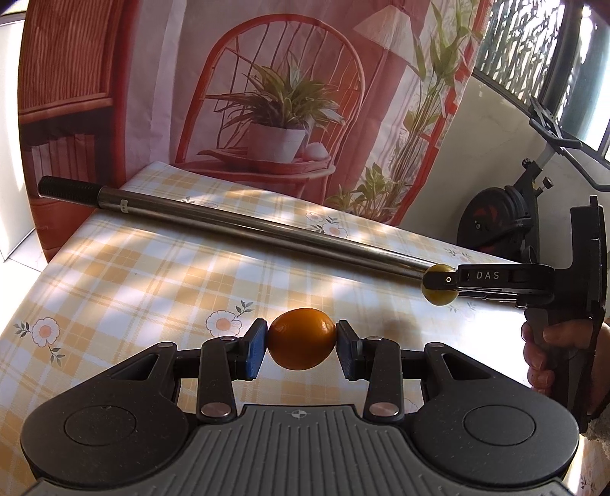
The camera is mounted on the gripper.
(1) Tell me the distance from the camera to the black grip near x=83, y=192. Answer in mm. Digits only.
Solution: 290
(2) Which lies at a shorter distance from the camera: the exercise bike or the orange near x=301, y=336?
Solution: orange
(3) teleop here, will the orange near x=301, y=336 fit between the pads at 69mm open? True or false?
Solution: true
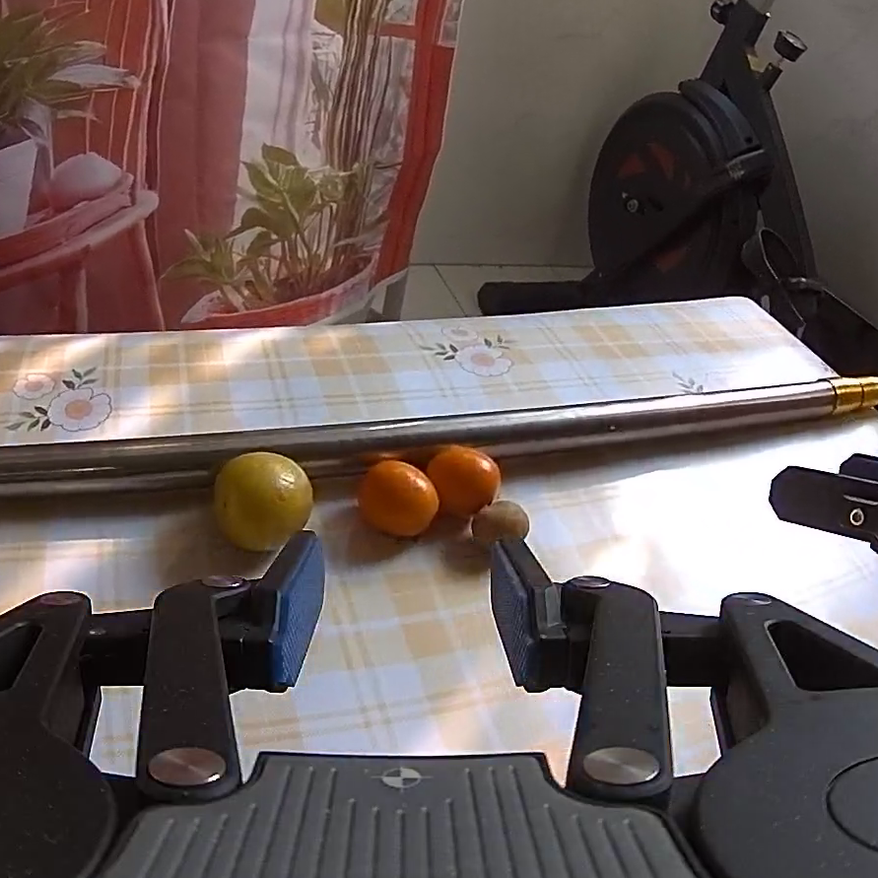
(4) Tell me the distance from the camera to the yellow fruit near x=260, y=489. Answer in mm. Digits only.
Solution: 329
(5) teleop here, will the yellow fruit near x=260, y=489 fit between the pads at 110mm open? True or false?
Solution: true
